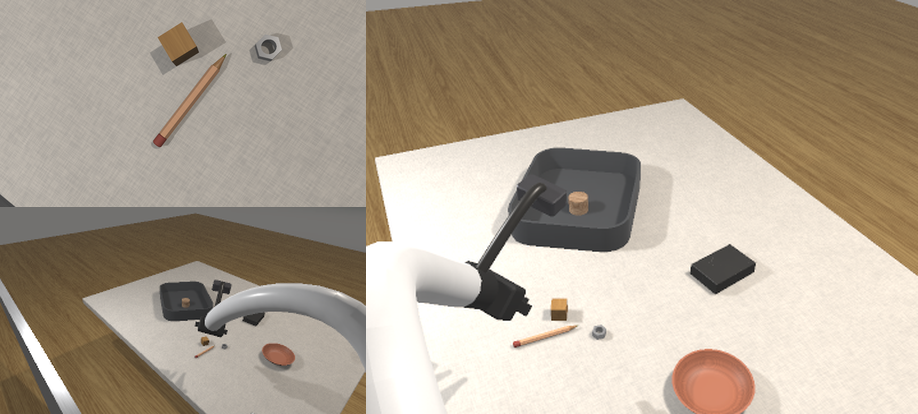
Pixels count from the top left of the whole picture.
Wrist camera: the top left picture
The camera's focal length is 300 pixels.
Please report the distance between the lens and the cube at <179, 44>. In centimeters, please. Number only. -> 24.8
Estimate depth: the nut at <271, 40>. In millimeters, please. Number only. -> 255
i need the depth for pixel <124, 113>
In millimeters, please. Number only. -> 277
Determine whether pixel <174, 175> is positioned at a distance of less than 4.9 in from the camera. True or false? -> false
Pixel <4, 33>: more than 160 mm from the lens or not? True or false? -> true
